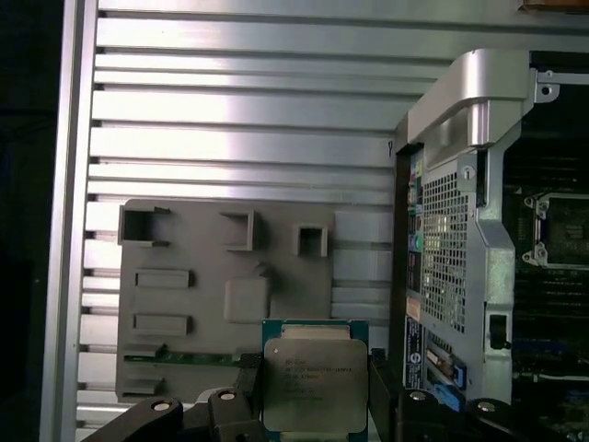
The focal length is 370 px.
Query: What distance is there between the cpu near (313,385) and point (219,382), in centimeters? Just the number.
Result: 25.8
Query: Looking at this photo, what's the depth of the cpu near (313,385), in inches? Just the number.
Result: 5.8
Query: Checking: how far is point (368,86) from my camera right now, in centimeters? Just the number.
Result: 38.9
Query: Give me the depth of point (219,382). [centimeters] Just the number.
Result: 37.3
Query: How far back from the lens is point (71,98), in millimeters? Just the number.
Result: 390
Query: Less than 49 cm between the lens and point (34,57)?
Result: no
